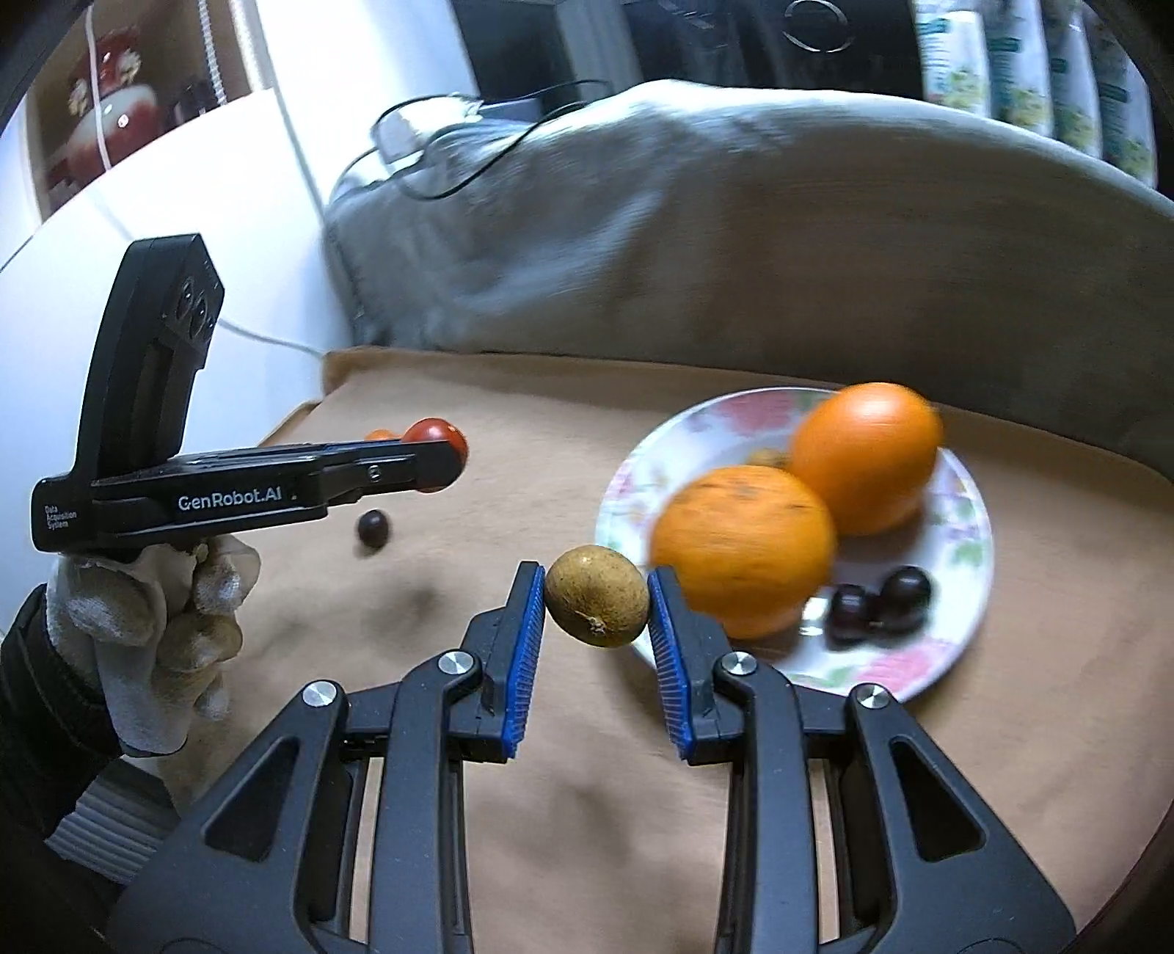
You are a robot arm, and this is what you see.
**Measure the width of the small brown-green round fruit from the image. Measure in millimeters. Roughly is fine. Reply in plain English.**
My estimate is 28 mm.

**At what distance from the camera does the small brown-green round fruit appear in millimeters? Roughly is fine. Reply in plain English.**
105 mm.

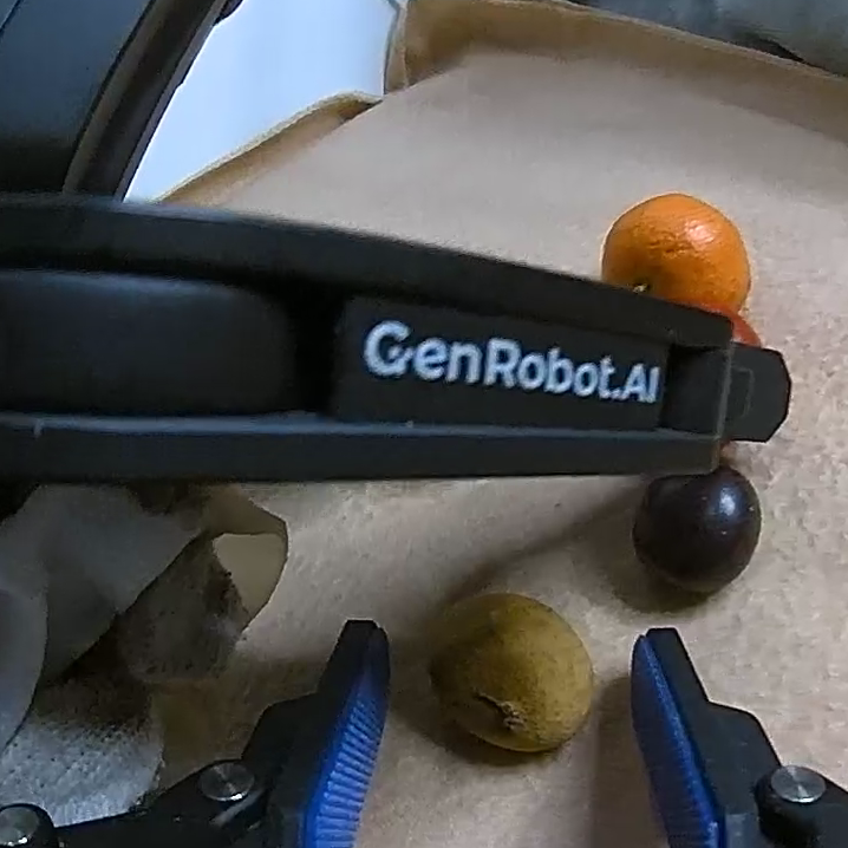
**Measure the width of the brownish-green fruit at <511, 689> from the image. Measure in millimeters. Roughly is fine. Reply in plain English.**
My estimate is 28 mm.

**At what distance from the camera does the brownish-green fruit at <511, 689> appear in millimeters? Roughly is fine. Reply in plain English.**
112 mm.

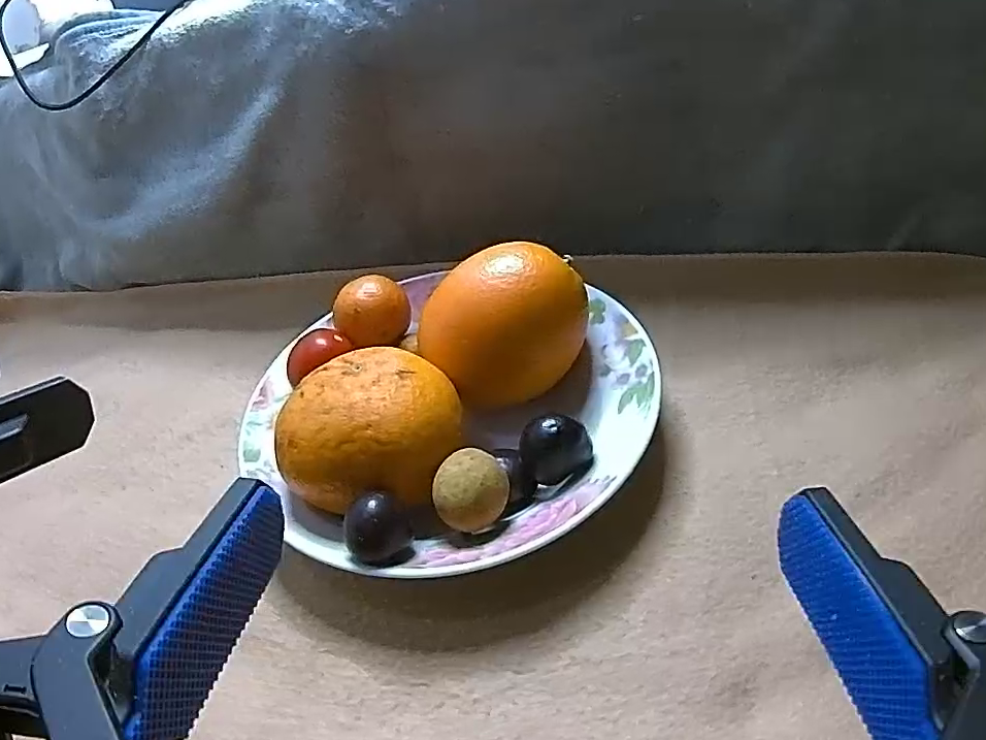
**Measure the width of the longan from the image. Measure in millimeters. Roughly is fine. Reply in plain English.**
My estimate is 26 mm.

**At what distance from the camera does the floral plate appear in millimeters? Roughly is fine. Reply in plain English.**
248 mm.

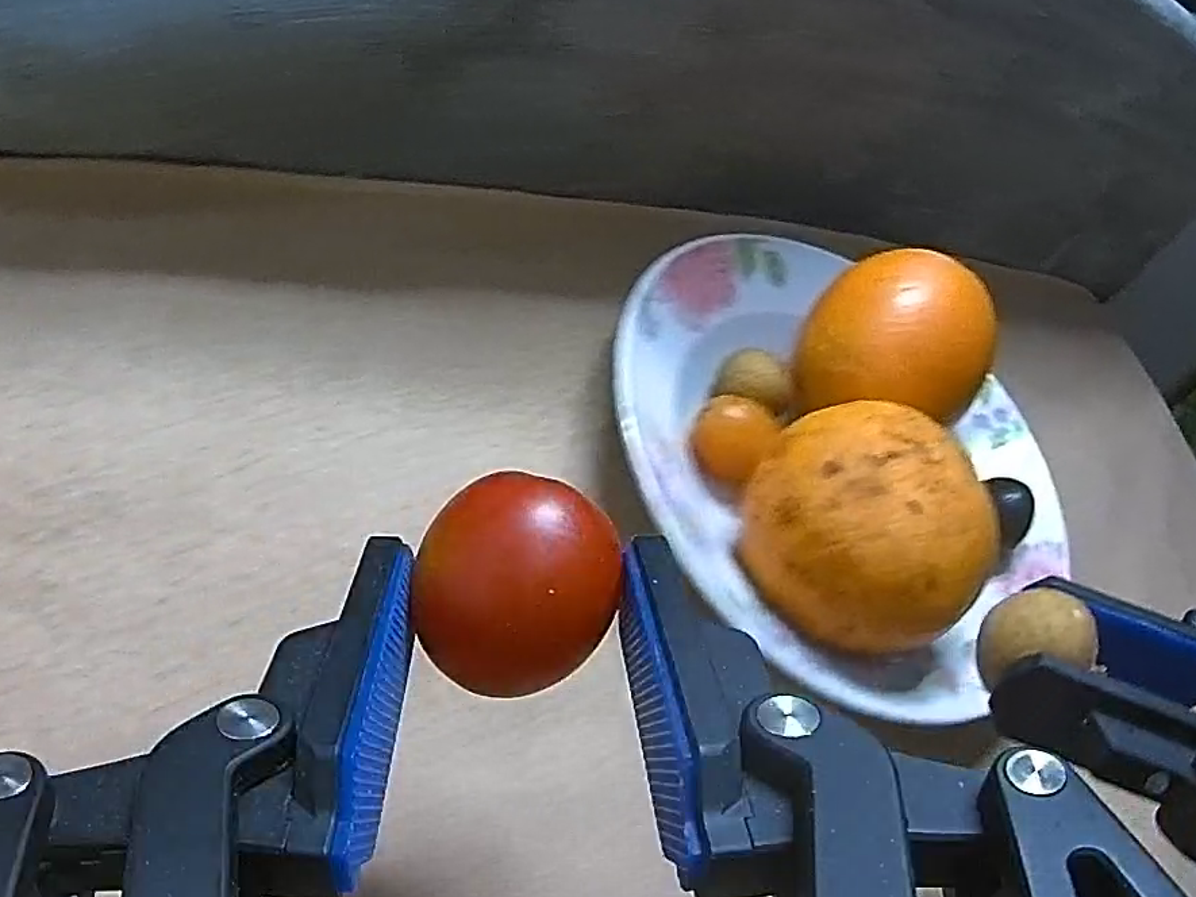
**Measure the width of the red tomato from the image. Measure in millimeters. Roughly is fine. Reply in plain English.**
My estimate is 29 mm.

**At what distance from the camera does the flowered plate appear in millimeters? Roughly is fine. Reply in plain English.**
256 mm.

